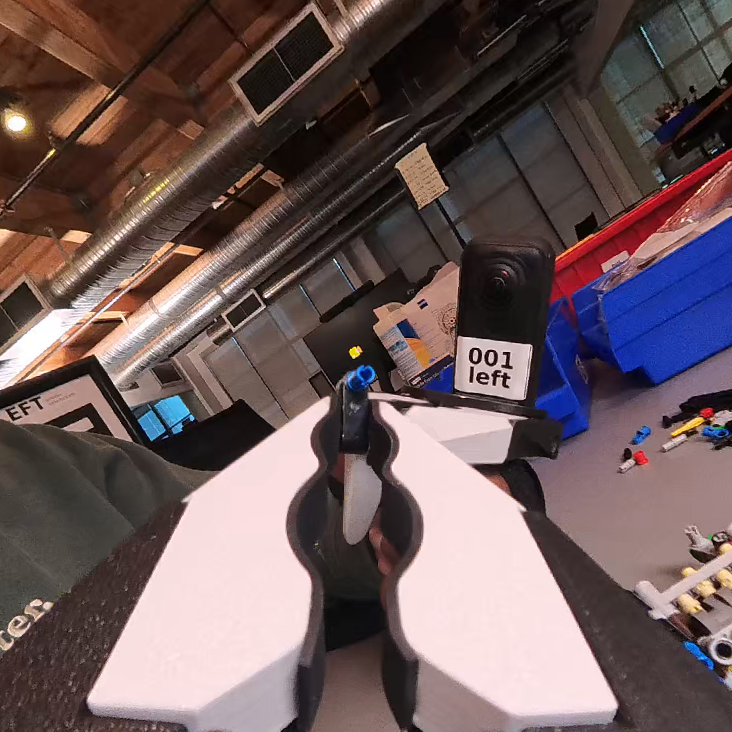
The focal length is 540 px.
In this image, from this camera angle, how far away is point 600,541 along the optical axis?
12.23 inches

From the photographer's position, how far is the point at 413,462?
10.5cm

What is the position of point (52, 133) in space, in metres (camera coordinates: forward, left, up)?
(3.797, 2.052, 1.439)

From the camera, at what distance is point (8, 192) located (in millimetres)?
3915

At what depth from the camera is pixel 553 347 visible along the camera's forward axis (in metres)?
0.503

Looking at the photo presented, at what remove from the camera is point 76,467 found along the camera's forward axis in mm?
405

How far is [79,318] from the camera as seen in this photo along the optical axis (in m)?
4.445

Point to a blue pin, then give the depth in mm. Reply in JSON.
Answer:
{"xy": [360, 375], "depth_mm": 145}

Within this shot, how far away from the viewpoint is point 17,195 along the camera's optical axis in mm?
3525

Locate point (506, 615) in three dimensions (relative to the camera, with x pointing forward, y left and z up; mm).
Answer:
(70, -20, -35)

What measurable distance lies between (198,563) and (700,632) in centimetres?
17.6

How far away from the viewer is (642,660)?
6.4 cm
